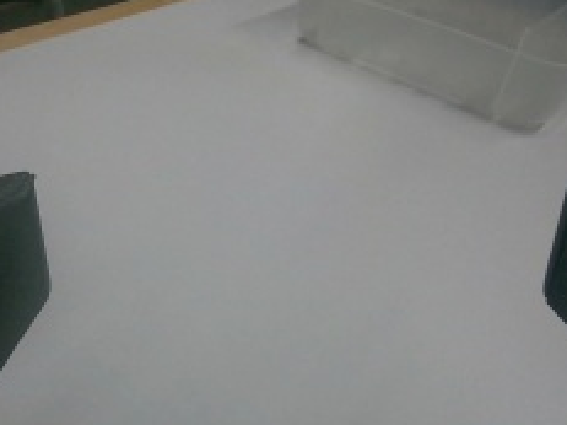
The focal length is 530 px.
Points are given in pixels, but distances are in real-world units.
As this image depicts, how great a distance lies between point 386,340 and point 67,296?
134 mm

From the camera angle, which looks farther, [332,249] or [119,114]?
[119,114]

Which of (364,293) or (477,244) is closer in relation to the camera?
(364,293)

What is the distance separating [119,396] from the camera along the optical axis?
0.186 meters

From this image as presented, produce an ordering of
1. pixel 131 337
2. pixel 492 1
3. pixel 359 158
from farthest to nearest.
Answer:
pixel 492 1
pixel 359 158
pixel 131 337

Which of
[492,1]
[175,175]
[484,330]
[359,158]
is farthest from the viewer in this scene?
[492,1]

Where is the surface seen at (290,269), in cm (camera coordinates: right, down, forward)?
(0.3, 2.6, 24.8)

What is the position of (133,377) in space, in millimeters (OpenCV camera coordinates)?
(-55, 61, 194)

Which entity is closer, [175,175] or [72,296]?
[72,296]

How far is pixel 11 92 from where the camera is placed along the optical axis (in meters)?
0.345

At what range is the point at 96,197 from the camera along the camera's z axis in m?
0.271

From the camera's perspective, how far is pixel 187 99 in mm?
365

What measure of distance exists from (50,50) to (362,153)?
0.826ft

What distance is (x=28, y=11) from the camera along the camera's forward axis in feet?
6.484

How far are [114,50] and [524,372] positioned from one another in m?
0.356

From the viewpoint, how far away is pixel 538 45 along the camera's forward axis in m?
0.378

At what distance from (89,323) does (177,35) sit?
0.308 m

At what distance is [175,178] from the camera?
29.3 cm

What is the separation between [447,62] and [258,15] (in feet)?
0.665

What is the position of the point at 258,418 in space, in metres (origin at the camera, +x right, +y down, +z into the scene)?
(-0.009, 0.073, 0.187)

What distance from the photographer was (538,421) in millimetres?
200

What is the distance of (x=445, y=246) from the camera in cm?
27.3

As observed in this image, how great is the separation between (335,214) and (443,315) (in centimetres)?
7.7
